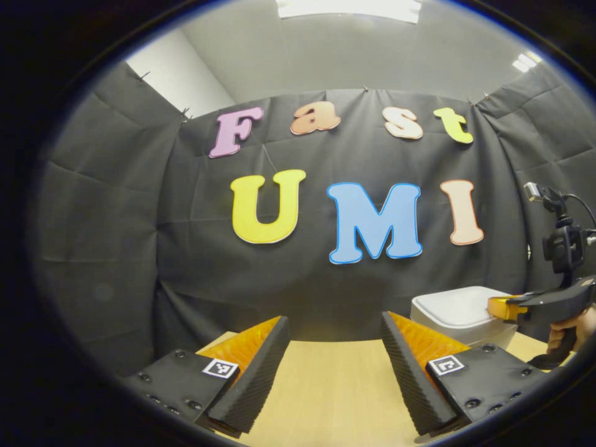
How far from the camera would you say point <393, 184> is? Reply in plain English.
Answer:
770 millimeters.
From where this photo was taken, how far away is point <427, 267>? Reply in plain English.
Answer:
Roughly 678 millimeters.
In terms of distance to the camera, which is greater: point <207, 333> or point <359, 313>? Reply in plain English.
Answer:
Point <207, 333> is deeper.
Depth estimate for point <244, 292>, please. Reply in plain English.
Answer:
802 millimeters from the camera.
For this image, determine the depth of point <243, 295>. Reply in plain English.
Answer:
802 millimeters or so.
Please tell me the depth of point <323, 326> as seen from the camera. Reply in plain English.
Answer:
Somewhere near 724 millimeters.
